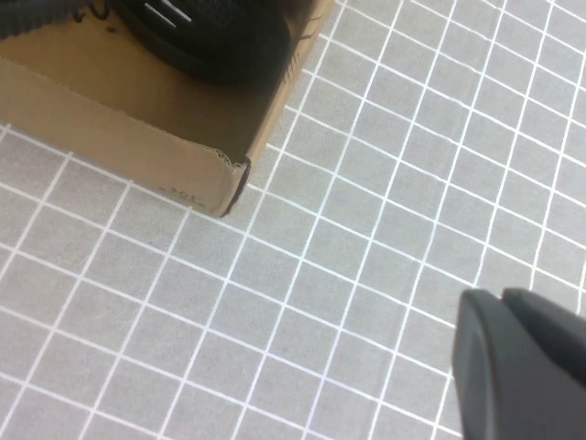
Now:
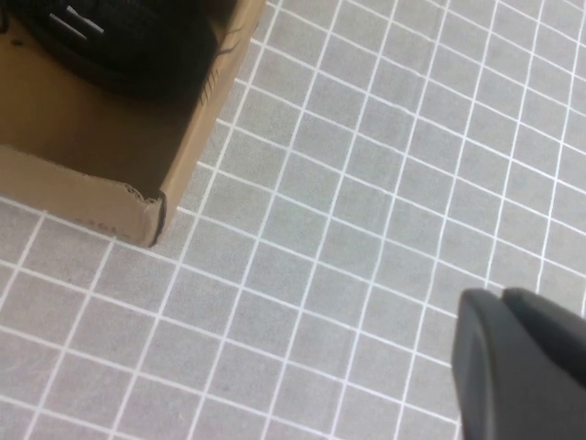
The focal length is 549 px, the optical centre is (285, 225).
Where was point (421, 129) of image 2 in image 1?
[475, 122]
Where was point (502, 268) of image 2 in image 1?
[549, 256]
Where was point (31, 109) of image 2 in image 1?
[122, 89]
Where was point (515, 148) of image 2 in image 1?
[566, 143]
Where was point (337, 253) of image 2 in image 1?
[391, 233]
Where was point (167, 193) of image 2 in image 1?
[252, 159]
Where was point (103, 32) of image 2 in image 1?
[190, 21]
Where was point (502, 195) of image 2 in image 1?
[551, 188]
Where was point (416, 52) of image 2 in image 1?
[472, 50]
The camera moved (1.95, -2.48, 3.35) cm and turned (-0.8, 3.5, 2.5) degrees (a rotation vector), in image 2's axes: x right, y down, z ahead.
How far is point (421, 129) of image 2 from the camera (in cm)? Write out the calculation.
Match in image 1: (475, 122)
Lens distortion: small
Without the rotation = (475, 122) rotated by (0.8, -3.5, -2.5) degrees = (434, 109)
Parallax in y = 109 − 129 = -20 px
Pixels from centre = 109 − 225 = -116 px
Depth = (focal length × move down − pixels from centre × move ahead) ÷ parallax = (549 × (-2.48) − (-116) × 3.35) ÷ (-20) = (-1361.52 − (-388.6)) ÷ (-20) = -972.92 ÷ (-20) = 48.6 cm
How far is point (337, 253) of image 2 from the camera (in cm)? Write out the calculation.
Match in image 1: (391, 233)
Lens distortion: small
Without the rotation = (391, 233) rotated by (0.8, -3.5, -2.5) degrees = (357, 221)
Parallax in y = 221 − 253 = -32 px
Pixels from centre = 221 − 225 = -4 px
Depth = (focal length × move down − pixels from centre × move ahead) ÷ parallax = (549 × (-2.48) − (-4) × 3.35) ÷ (-32) = (-1361.52 − (-13.4)) ÷ (-32) = -1348.12 ÷ (-32) = 42.1 cm
